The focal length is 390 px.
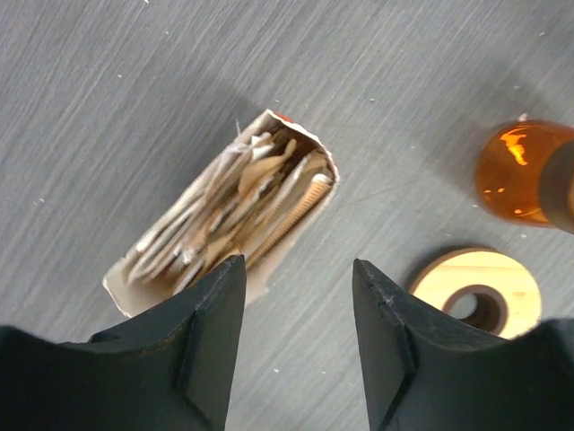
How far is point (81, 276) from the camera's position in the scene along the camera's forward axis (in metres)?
0.35

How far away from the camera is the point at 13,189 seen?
0.33 meters

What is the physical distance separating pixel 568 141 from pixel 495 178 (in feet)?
0.20

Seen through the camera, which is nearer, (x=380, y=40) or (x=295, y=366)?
(x=380, y=40)

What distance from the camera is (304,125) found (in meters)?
0.32

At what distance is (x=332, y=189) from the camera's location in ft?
0.67

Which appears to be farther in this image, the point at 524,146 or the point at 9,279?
the point at 9,279

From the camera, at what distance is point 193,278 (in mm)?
213

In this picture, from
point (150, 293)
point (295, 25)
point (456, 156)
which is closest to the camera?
point (150, 293)

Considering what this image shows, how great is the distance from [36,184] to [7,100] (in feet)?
0.23

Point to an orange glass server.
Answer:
(516, 171)

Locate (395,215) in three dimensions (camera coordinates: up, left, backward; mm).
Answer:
(0, -96, -339)

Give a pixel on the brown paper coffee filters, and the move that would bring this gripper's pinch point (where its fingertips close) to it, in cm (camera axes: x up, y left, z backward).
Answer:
(239, 198), offset (2.7, 2.7, -4.3)

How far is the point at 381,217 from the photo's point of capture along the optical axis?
0.34 m

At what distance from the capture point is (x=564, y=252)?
1.134ft

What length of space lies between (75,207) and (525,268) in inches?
15.30

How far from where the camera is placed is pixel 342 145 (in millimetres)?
326

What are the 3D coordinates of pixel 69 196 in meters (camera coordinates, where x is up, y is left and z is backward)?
(0.016, 0.184, -0.335)
